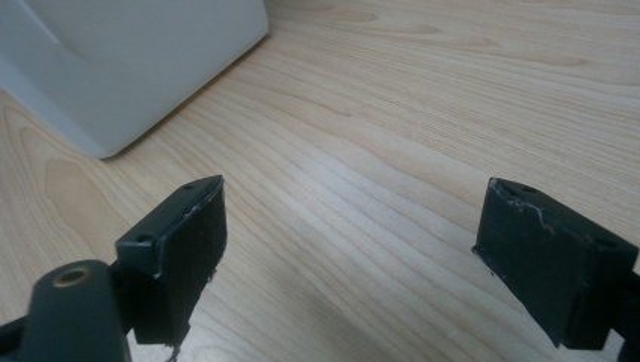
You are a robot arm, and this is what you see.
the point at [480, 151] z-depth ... 15.3 centimetres
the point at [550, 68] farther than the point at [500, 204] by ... 9.3 centimetres
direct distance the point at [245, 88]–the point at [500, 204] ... 17.8 centimetres
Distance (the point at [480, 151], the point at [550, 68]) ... 7.3 centimetres
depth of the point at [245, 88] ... 21.8 centimetres
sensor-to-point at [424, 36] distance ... 21.5 centimetres
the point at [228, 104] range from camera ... 21.1 centimetres
